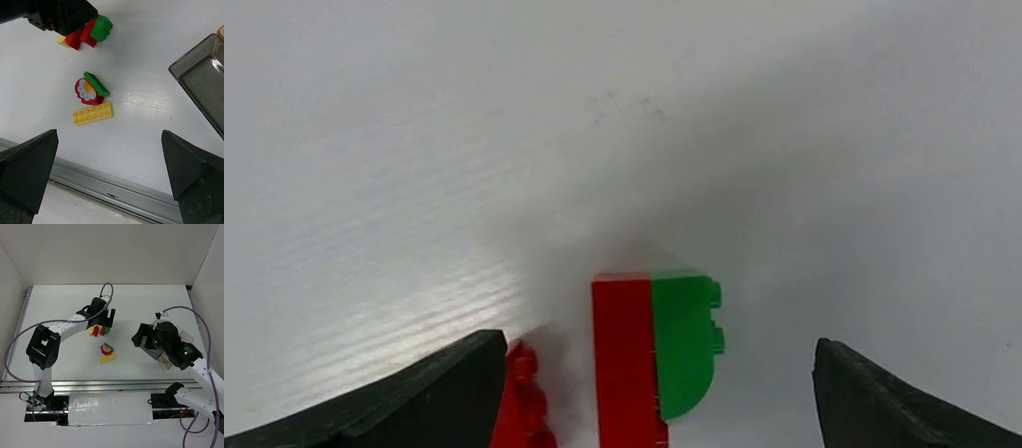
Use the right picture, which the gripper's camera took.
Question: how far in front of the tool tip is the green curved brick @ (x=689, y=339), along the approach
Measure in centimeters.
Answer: 2.9 cm

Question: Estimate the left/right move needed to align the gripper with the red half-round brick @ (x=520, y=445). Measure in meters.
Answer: Left 0.046 m

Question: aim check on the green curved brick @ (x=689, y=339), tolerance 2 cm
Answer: No

